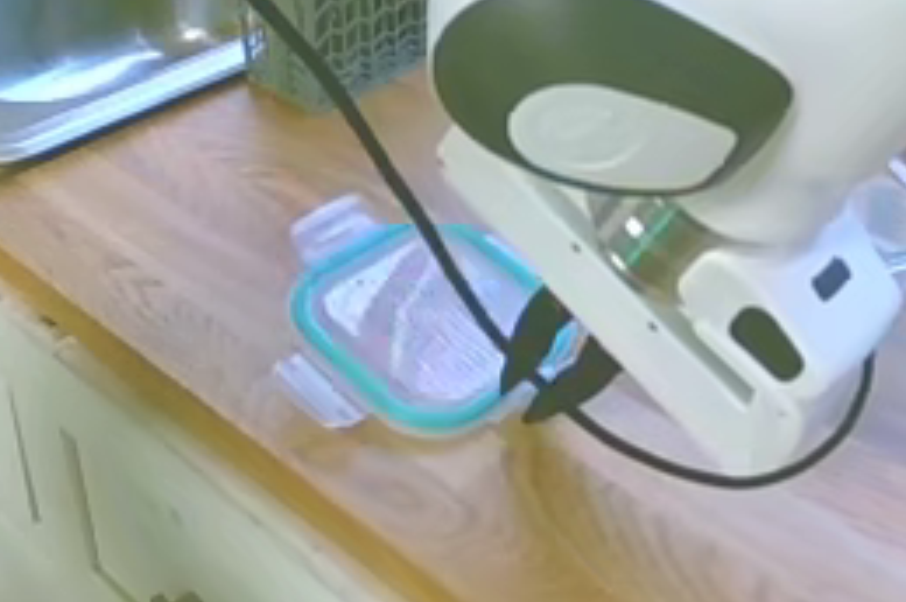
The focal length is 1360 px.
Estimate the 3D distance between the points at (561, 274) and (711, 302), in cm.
9.5
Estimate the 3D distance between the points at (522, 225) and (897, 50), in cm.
21.6
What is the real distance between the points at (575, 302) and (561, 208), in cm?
4.4
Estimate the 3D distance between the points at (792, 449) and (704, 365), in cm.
4.7
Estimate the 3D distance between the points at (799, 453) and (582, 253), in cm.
11.5
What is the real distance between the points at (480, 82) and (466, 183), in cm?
19.5
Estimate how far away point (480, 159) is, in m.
0.579
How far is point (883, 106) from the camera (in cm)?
41.9
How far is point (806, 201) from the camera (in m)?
0.463
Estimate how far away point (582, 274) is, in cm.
56.5
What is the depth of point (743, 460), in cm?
54.4
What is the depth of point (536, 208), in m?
0.567
